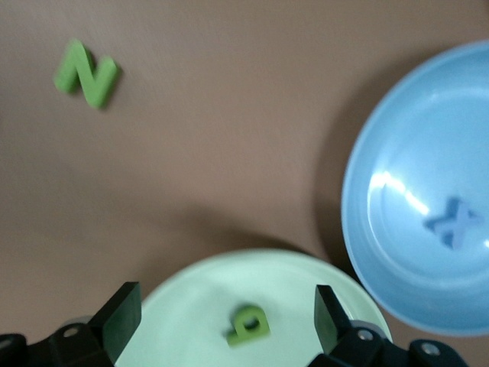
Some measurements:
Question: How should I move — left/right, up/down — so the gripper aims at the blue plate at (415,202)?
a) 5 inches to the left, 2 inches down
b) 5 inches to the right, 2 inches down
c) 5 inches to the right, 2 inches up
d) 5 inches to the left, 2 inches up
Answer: c

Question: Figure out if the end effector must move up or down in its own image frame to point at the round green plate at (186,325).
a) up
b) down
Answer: b

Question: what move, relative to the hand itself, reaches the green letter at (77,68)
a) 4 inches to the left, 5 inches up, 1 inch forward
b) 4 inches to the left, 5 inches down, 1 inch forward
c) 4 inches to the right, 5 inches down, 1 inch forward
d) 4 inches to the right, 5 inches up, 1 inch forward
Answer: a

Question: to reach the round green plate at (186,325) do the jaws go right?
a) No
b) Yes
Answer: a

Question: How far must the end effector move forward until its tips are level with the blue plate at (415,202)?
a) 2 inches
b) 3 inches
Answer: a

